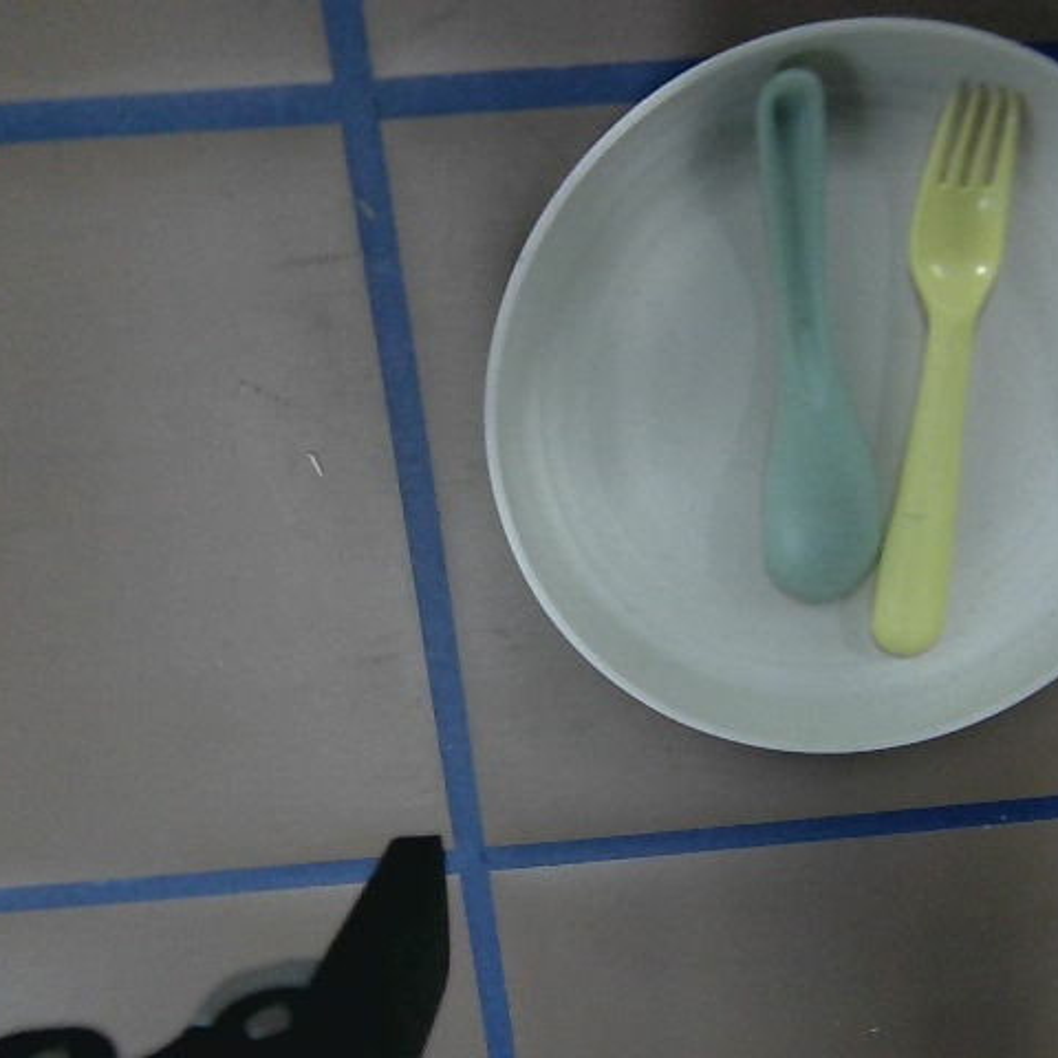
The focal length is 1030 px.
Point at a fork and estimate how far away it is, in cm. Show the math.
Location: (966, 186)
Endpoints: (893, 654), (981, 85)
Apparent span = √((981 − 893)² + (654 − 85)²) = 576 px
Real span ≈ 16.2 cm
Distance from the camera = focal length × real span ÷ apparent span = 1030 × 16.2 ÷ 576 = 29.0 cm
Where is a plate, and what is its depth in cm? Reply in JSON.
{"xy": [629, 402], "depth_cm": 29.8}
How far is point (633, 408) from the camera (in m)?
0.299
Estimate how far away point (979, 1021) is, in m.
0.400
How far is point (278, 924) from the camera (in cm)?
36.0
